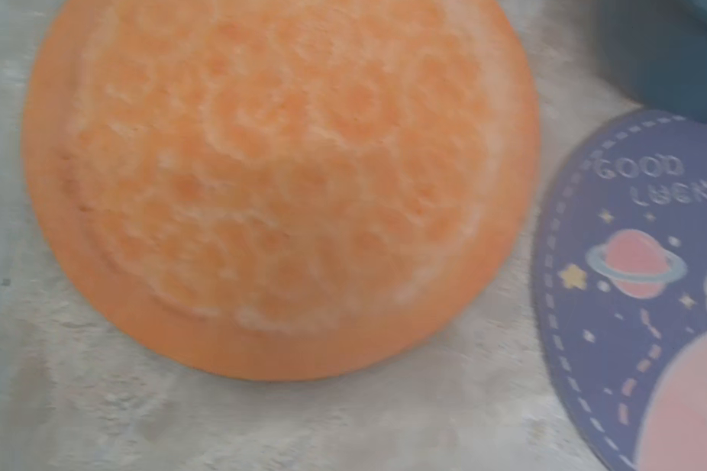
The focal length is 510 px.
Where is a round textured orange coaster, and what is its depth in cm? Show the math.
Position in the image: (281, 135)
Edge pixels: (57, 259), (503, 14)
Size in the image = sqrt((503 - 57)**2 + (259 - 14)**2) = 509 px
Physical size ~ 20.9 cm
Distance = focal length * physical size / size in the image = 510 * 20.9 / 509 = 20.9 cm
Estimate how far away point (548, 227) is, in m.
0.217
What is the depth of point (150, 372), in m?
0.185
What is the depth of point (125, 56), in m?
0.216
